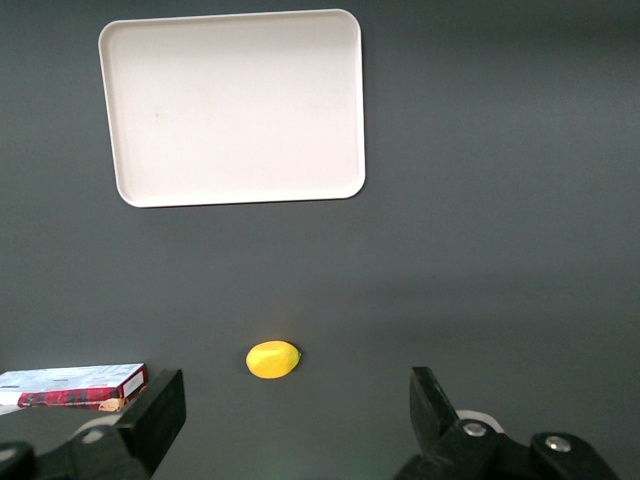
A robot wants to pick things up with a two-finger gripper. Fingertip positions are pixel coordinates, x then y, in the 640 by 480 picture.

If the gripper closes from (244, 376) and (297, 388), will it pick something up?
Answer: No

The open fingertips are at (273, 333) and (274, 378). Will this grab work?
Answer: Yes

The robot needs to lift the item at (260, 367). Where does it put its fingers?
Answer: [[246, 353], [301, 361]]

